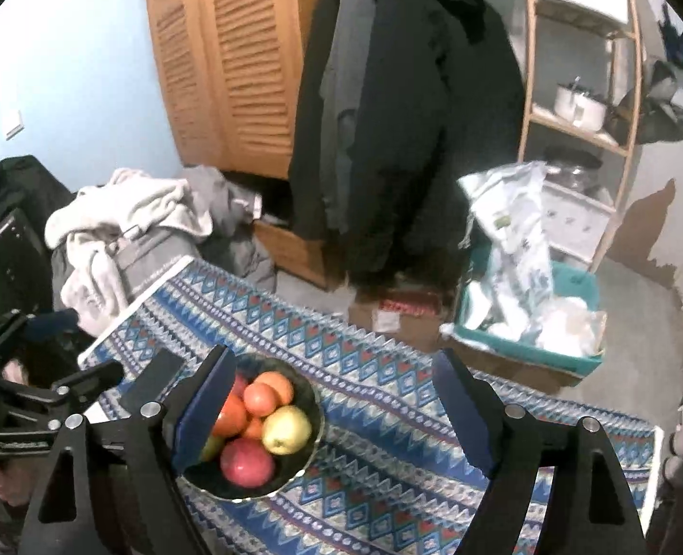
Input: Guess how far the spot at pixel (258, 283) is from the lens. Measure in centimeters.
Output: 105.2 centimeters.
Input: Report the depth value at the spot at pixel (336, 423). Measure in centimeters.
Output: 38.6 centimeters.
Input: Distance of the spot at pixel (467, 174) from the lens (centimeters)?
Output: 51.6 centimeters.
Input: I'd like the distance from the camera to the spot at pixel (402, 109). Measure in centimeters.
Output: 46.0 centimeters.
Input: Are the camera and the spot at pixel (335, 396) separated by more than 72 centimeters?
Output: No.
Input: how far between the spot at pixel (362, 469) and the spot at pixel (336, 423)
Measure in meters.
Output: 0.080 meters.
